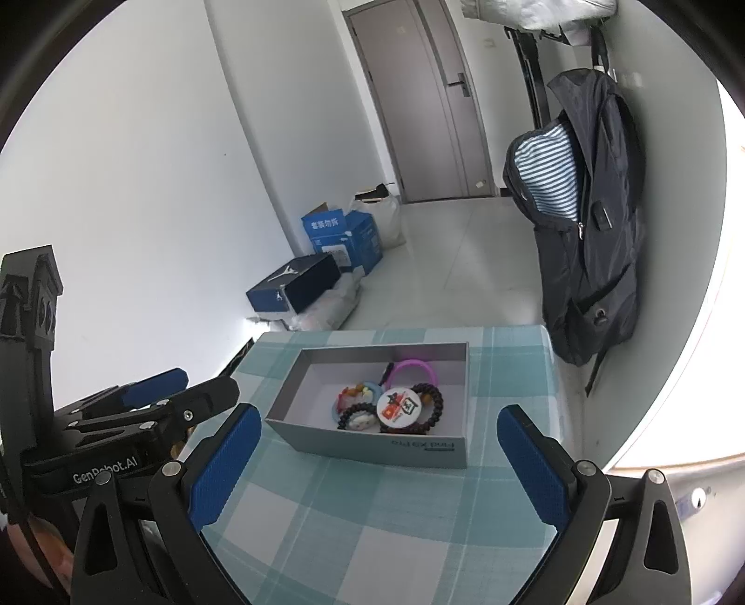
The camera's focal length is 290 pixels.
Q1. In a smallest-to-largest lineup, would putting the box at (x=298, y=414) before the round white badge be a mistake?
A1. yes

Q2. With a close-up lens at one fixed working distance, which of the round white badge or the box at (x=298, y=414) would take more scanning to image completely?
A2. the box

